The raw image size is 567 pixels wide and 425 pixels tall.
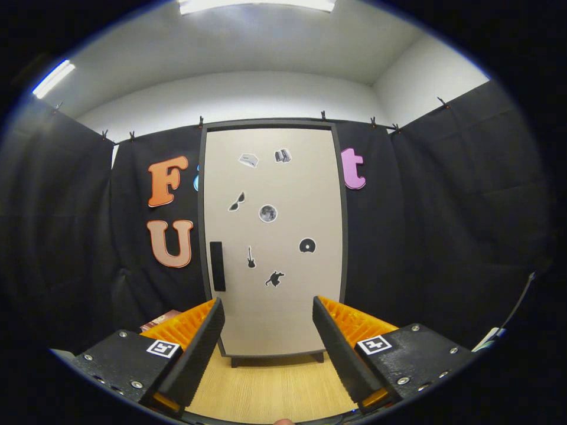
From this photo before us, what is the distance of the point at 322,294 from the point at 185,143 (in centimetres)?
112.0

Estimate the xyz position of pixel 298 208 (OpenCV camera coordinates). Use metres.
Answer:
(0.037, -0.013, 0.471)

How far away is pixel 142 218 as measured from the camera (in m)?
0.908

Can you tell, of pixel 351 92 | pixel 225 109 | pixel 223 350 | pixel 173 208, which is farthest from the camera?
pixel 351 92

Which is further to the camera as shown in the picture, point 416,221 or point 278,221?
point 416,221

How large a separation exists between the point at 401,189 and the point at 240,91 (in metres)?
1.639

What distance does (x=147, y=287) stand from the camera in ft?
2.823

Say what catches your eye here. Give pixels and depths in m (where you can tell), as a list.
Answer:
- cabinet (272, 236): 0.460 m
- wood-grain floor (269, 384)

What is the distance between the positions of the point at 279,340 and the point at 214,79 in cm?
231.5

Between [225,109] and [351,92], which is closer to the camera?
[225,109]

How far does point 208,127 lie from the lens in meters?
0.471

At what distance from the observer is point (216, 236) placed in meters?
0.446

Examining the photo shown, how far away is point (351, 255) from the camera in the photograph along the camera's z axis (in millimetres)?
1039

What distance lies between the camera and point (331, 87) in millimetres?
1595

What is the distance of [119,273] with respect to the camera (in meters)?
0.758

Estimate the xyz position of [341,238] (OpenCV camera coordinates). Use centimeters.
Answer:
(14.8, 7.4, 47.6)

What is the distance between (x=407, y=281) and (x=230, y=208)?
1.193m

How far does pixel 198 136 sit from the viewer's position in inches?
39.13
